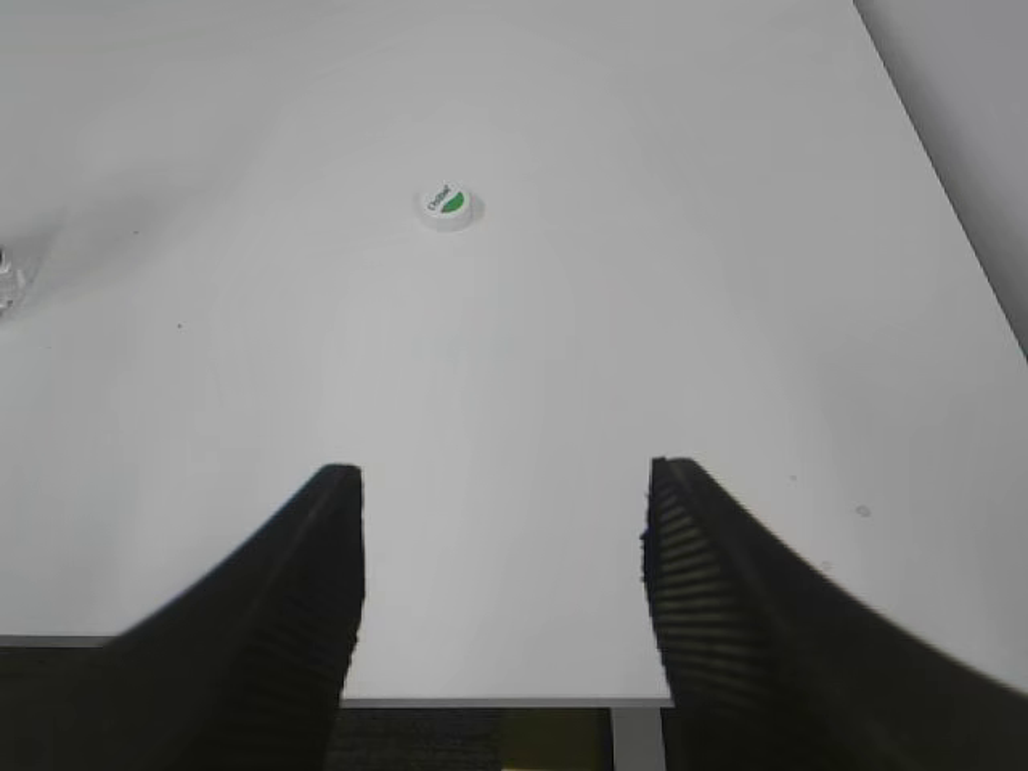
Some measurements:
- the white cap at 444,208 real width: 32mm
